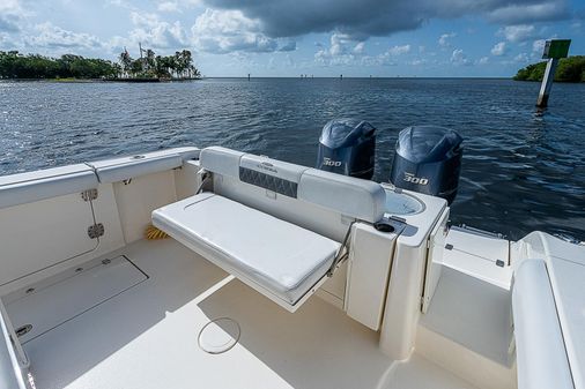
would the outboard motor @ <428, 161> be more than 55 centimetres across yes
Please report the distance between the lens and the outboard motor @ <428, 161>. 294.7 centimetres, roughly.
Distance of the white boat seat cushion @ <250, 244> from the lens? Around 191.5 centimetres.
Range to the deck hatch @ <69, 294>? Around 229.9 centimetres.
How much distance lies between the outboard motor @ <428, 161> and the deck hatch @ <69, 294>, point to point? About 284.1 centimetres, straight-line.
